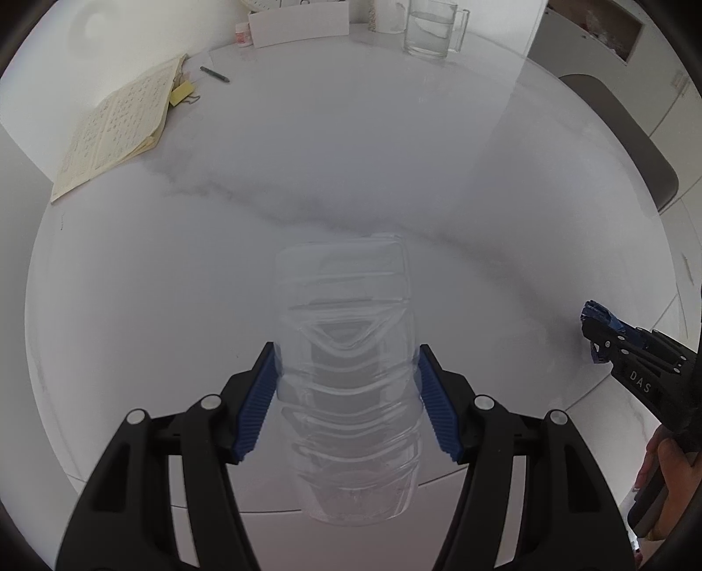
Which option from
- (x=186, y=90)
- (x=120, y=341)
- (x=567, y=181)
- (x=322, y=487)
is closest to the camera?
(x=322, y=487)

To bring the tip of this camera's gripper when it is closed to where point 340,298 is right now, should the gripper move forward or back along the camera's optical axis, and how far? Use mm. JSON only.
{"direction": "forward", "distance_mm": 26}

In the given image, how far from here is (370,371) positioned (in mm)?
147

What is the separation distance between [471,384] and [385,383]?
0.080 m

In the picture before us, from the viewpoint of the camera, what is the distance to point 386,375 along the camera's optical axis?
0.147 m

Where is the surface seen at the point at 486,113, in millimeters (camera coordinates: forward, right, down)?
(280, 193, -239)

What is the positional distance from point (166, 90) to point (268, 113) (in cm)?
21.0

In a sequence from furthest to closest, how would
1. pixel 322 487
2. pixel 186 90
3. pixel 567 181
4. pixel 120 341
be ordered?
pixel 186 90 > pixel 567 181 > pixel 120 341 > pixel 322 487

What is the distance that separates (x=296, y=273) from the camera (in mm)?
160

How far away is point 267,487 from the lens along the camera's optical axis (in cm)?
15.2

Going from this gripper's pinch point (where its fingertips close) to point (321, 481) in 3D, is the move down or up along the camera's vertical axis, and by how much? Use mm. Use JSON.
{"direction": "down", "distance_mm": 81}

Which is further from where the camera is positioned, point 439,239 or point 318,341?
point 439,239

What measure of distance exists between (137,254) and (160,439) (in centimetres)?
23.0

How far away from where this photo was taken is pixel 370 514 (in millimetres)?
125

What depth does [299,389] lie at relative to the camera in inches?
5.65

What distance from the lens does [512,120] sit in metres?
0.279

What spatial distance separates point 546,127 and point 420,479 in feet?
1.611

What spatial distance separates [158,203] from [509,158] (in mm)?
400

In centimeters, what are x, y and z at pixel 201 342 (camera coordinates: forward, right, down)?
(18.7, -11.4, 4.4)

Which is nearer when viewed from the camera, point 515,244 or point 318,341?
point 318,341

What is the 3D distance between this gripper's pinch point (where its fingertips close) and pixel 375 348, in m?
0.026

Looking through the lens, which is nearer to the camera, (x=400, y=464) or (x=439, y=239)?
(x=400, y=464)

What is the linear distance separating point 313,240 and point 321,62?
1.101ft

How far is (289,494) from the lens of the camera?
151 mm

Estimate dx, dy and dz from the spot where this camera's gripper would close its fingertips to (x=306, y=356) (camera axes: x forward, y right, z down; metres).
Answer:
(0.017, -0.022, 0.005)

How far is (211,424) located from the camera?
0.065 meters

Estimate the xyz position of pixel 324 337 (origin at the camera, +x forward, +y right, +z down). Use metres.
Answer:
(0.151, -0.012, 0.029)
